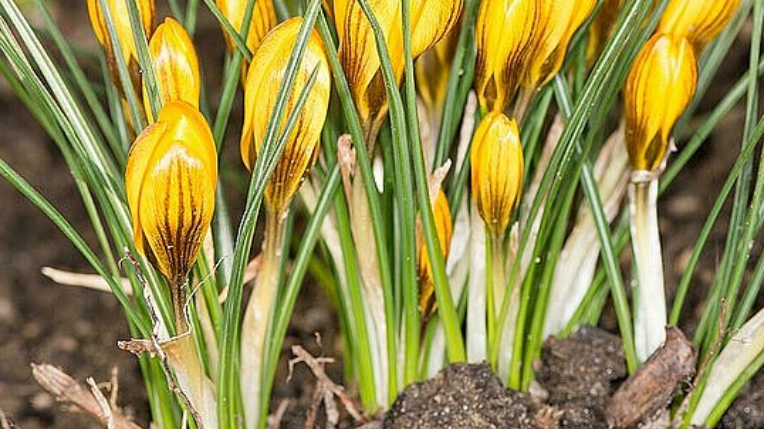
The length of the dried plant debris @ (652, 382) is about 0.7 in.
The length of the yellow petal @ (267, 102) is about 1.1 in.
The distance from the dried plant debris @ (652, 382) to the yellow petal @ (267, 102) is 3.2 in.
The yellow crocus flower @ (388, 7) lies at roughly 10.8 in from the camera.
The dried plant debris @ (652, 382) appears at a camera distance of 11.9 in.
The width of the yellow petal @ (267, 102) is 0.5 in.
